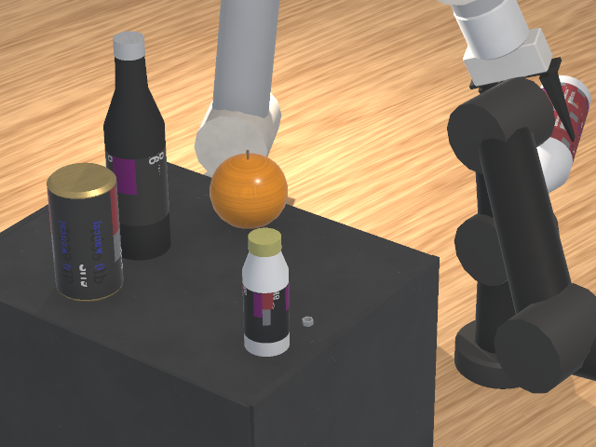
the can located at (85, 231) distance from lens (m) ... 1.71
distance from camera to the spot at pixel (413, 392) (m) ... 1.86
the bottle located at (137, 154) ↔ the can located at (85, 231) distance (m) ... 0.10
the bottle located at (137, 154) distance from viewpoint (m) ... 1.76
